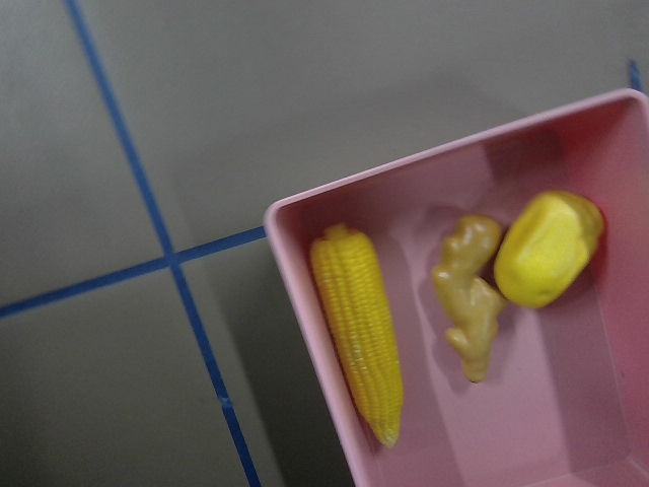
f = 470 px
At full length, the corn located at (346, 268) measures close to 18.3 centimeters.
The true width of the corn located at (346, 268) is 4.6 centimeters.
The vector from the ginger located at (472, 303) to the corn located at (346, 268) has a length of 10.6 centimeters.
